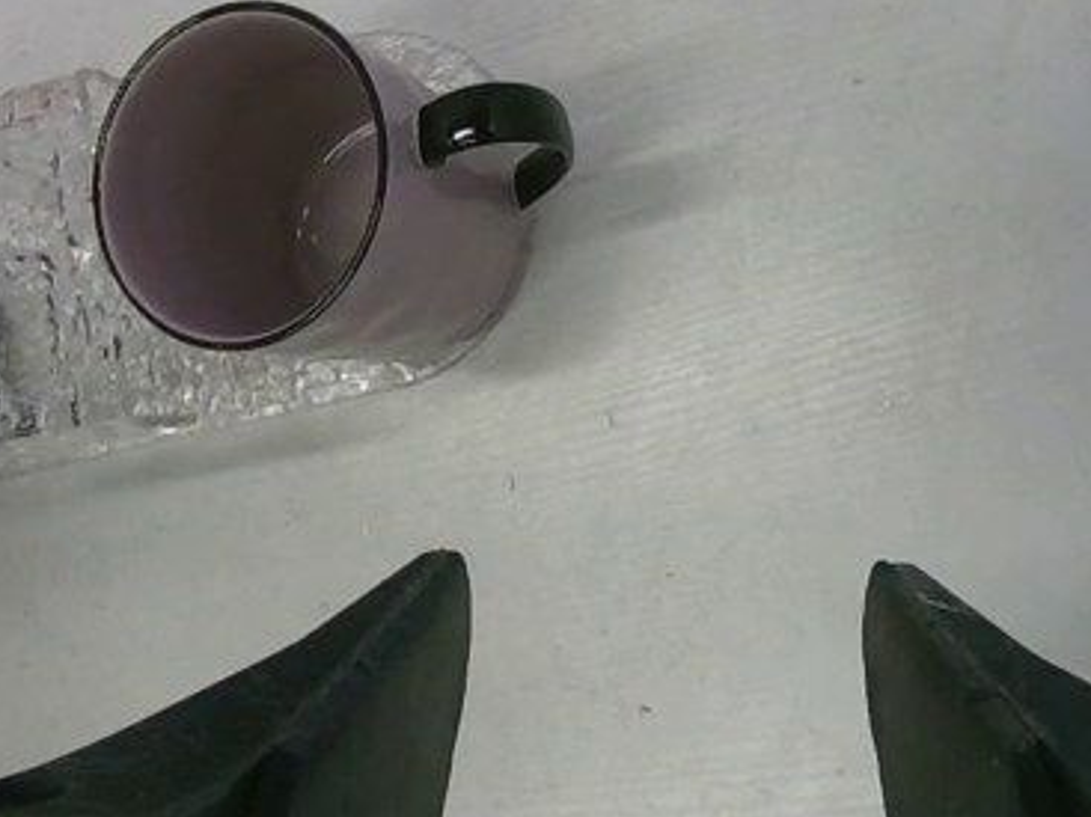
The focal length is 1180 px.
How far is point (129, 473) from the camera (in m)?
0.41
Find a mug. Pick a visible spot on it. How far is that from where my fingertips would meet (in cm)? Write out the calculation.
Where the fingertips would meet: pixel (660, 583), depth ≈ 14.9 cm
Mug: pixel (295, 203), depth ≈ 37.0 cm
Ahead = object depth - fingertip depth = 37.0 - 14.9 = 22.1 cm
Right of the fingertips ≈ -12.0 cm
Down from the fingertips ≈ -9.2 cm
Total distance = sqrt(ahead^2 + right^2 + down^2) = sqrt(22.1^2 + (-12.0)^2 + (-9.2)^2) = 26.8 cm
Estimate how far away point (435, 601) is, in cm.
12.9
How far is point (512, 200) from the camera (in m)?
0.34
